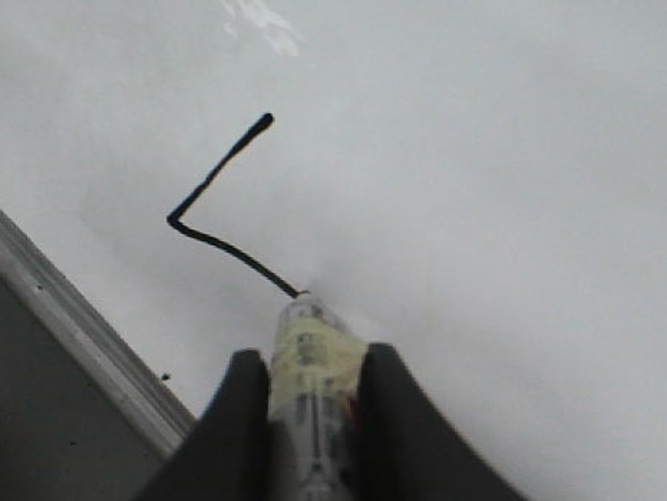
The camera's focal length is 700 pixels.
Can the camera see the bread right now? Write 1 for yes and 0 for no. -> 0
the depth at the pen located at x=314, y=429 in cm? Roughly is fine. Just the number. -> 10
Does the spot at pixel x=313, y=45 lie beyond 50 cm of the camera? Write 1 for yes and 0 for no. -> 0
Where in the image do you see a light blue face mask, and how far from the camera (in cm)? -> Not visible
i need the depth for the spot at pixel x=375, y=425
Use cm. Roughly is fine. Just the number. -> 9
